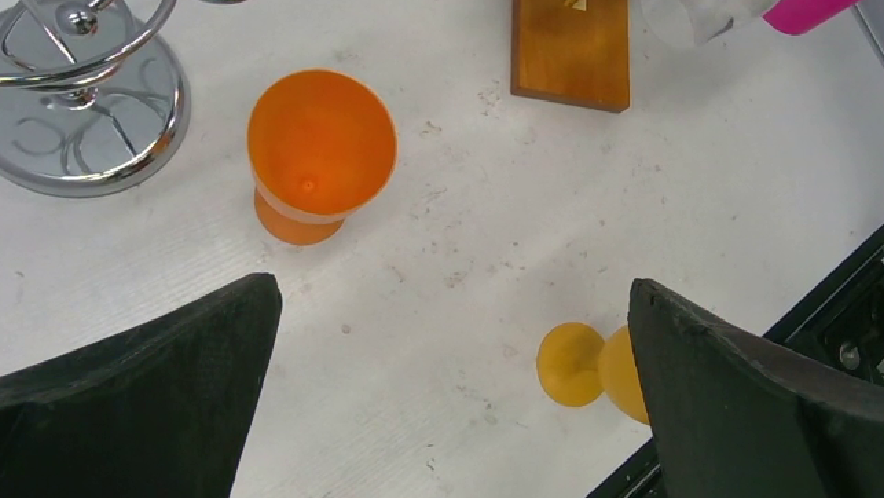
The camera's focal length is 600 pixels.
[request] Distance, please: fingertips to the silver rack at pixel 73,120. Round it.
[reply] About 40 centimetres straight-line.
